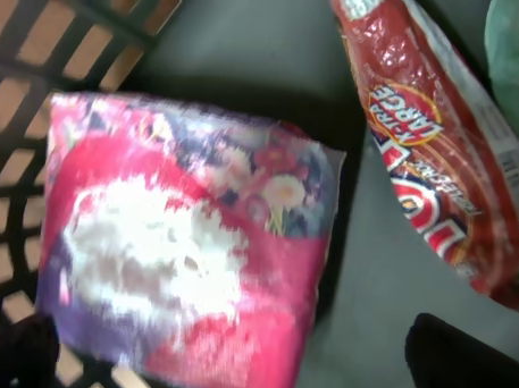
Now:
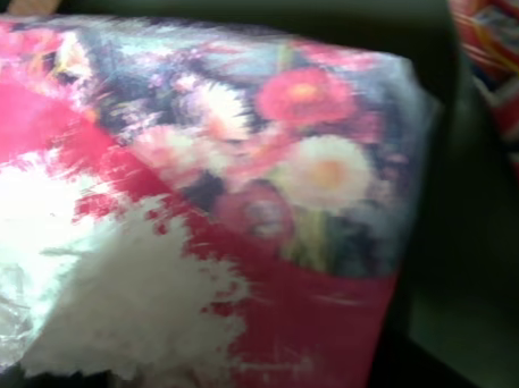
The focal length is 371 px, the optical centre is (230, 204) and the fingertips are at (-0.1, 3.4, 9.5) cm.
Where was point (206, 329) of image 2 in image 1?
[229, 262]
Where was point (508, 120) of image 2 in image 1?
[388, 161]
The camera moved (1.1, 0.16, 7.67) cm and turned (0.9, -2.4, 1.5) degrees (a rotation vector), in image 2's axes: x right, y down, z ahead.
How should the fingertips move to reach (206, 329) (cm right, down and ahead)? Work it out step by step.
In image 1: (229, 262)
Lens distortion: small
With the camera's turn undone = (229, 262) rotated by (-0.9, 2.4, -1.5) degrees = (246, 268)
Parallax in y = 268 - 329 = -61 px
Pixels from centre = 268 - 204 = 64 px
Depth = (focal length * move down - pixels from centre * move ahead) / parallax = (371 * 0.16 - 64 * 7.67) / (-61) = (59.36 - 490.88) / (-61) = -431.52 / (-61) = 7.1 cm
Right of the camera = (x - centre x) * depth / focal length = (206 - 230) * 7.1 / 371 = -0.5 cm
Down from the camera = (y - centre y) * depth / focal length = (329 - 204) * 7.1 / 371 = 2.4 cm
From the fingertips = (right, down, depth) - fingertips = (-0.5, 2.4, 7.1) - (-0.1, 3.4, 9.5) = (-0.4, -1.0, -2.4) cm
If I closed now, would that point be between the fingertips? no
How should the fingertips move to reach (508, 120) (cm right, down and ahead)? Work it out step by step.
In image 1: (388, 161)
Lens distortion: small
With the camera's turn undone = (388, 161) rotated by (-0.9, 2.4, -1.5) degrees = (405, 162)
Parallax in x = 405 - 508 = -103 px
Pixels from centre = 405 - 230 = 175 px
Depth = (focal length * move right - pixels from centre * move ahead) / parallax = (371 * 1.1 - 175 * 7.67) / (-103) = (408.1 - 1342.25) / (-103) = -934.15 / (-103) = 9.1 cm
Right of the camera = (x - centre x) * depth / focal length = (508 - 230) * 9.1 / 371 = 6.8 cm
Down from the camera = (y - centre y) * depth / focal length = (120 - 204) * 9.1 / 371 = -2.1 cm
From the fingertips = (right, down, depth) - fingertips = (6.8, -2.1, 9.1) - (-0.1, 3.4, 9.5) = (6.9, -5.5, -0.4) cm
If I closed now, would that point be between the fingertips? no
